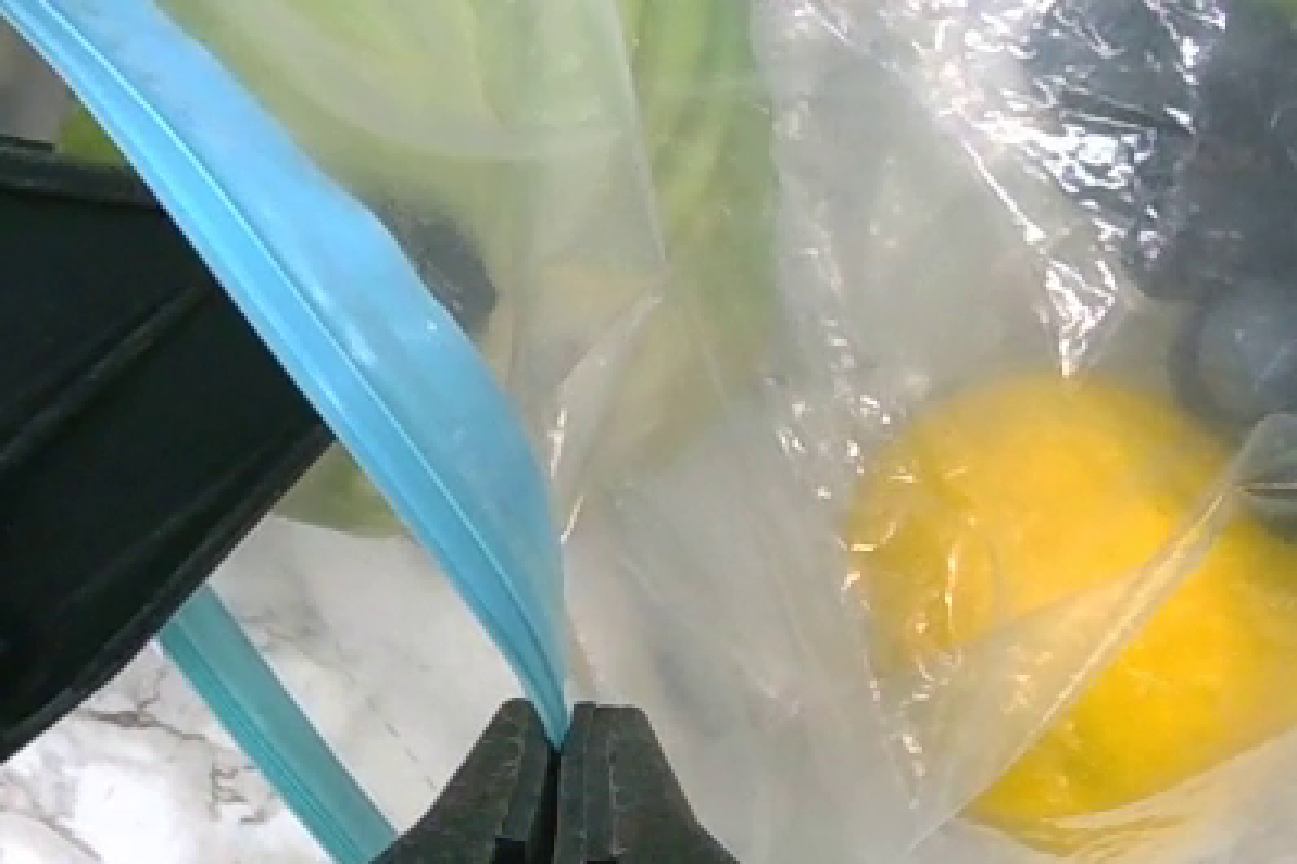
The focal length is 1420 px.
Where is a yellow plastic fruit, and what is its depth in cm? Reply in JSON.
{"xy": [1044, 565], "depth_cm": 21.1}
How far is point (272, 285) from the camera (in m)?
0.120
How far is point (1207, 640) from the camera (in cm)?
20.4
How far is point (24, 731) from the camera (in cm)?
14.3
